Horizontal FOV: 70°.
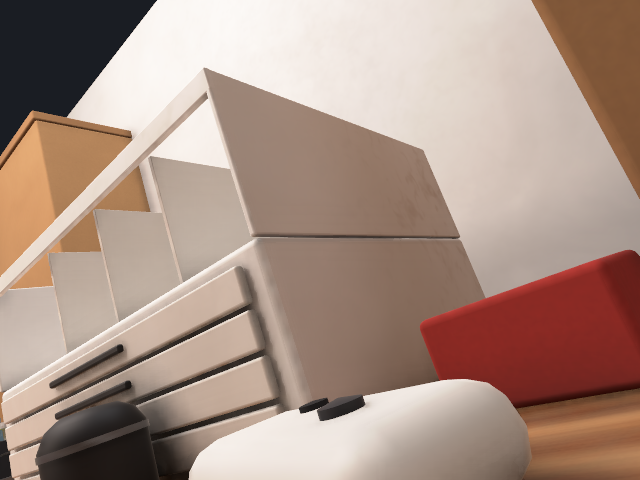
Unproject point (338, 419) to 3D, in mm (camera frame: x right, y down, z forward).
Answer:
(7, 67, 170)

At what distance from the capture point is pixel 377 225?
21.65 inches

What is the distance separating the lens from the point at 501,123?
1127 mm

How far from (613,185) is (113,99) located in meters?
2.141

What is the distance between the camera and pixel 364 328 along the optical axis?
440mm

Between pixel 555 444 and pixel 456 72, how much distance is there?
115.5 cm

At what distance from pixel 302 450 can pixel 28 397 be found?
638 mm

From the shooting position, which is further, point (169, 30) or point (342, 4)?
point (169, 30)

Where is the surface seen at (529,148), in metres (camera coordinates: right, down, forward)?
(0.500, -0.219, 1.088)

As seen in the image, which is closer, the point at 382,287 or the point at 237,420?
the point at 237,420

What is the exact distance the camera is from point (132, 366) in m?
0.491

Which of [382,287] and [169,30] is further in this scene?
[169,30]

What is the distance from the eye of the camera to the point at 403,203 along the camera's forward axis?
63.7cm

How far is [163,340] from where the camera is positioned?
442mm

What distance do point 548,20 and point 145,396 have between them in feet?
1.604

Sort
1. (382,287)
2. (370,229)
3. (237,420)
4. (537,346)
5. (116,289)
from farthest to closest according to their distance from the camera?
(116,289) > (370,229) > (382,287) > (237,420) > (537,346)

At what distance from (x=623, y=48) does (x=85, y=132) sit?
207.2cm

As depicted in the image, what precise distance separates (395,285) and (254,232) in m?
0.209

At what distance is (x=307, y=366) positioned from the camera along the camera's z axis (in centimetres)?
36.0

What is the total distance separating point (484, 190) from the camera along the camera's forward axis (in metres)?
1.152

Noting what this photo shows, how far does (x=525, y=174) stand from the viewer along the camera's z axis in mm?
1094

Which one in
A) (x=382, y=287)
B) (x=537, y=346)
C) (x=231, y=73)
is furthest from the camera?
(x=231, y=73)

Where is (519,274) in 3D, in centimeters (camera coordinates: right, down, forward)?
(48.2, 8.3, 110.2)
